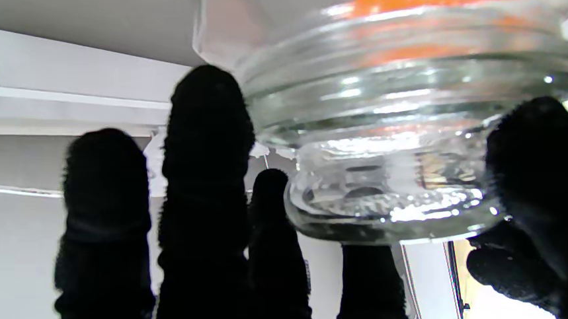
Estimate depth: the spot at pixel (39, 29). (in millimetres) A rough figure will do. Answer in JSON. Answer: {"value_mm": 335}
Estimate depth: the spot at pixel (8, 112). (in millimetres) A rough figure will do. Answer in JSON. Answer: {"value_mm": 313}
Estimate depth: the spot at pixel (55, 80). (in millimetres) A rough figure will do. Answer in JSON. Answer: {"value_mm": 354}
Estimate depth: the spot at pixel (118, 123). (in millimetres) A rough figure will do. Answer in JSON. Answer: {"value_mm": 395}
Estimate depth: the spot at pixel (3, 145). (in millimetres) A rough figure will do. Answer in JSON. Answer: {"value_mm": 302}
Estimate depth: the spot at pixel (120, 109). (in millimetres) A rough figure will do. Answer in JSON. Answer: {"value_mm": 402}
Let me know the depth of the spot at pixel (153, 134). (in millimetres) A rough figure will do. Answer in JSON. Answer: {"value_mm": 424}
